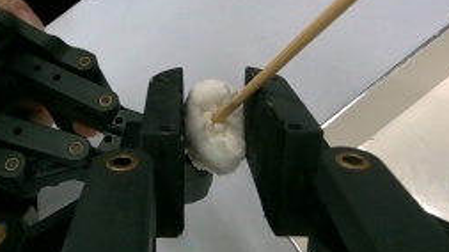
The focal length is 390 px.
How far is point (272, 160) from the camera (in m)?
0.08
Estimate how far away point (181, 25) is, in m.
0.31
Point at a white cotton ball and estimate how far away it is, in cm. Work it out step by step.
Pixel: (215, 141)
Endpoints: (211, 80), (217, 172)
Apparent size = √((217 - 211)² + (172 - 80)²) = 92 px
Physical size ≈ 2.2 cm
Distance = focal length × physical size / apparent size = 390 × 2.2 / 92 = 9.3 cm
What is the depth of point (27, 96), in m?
0.17
